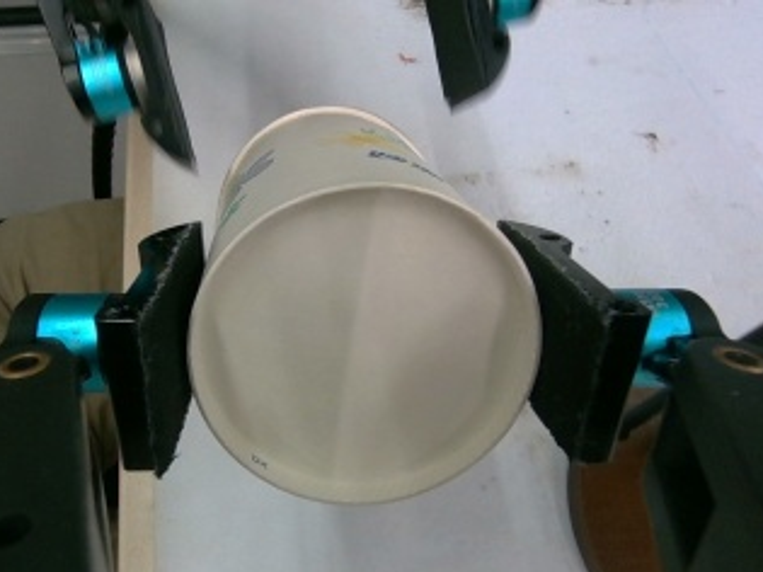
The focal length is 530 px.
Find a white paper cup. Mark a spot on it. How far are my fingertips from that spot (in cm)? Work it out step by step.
Where the fingertips would meet: at (348, 321), depth: about 11.2 cm
White paper cup: at (366, 316), depth: about 7.7 cm
Forward = object depth - fingertip depth = 7.7 - 11.2 = -3.5 cm
Right of the fingertips: about 0.0 cm
Down from the fingertips: about -0.3 cm
Total distance = sqrt(forward^2 + right^2 + down^2) = sqrt((-3.5)^2 + 0.0^2 + (-0.3)^2) = 3.5 cm
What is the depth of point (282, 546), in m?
0.184
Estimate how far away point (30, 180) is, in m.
1.096
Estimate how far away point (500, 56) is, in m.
0.129
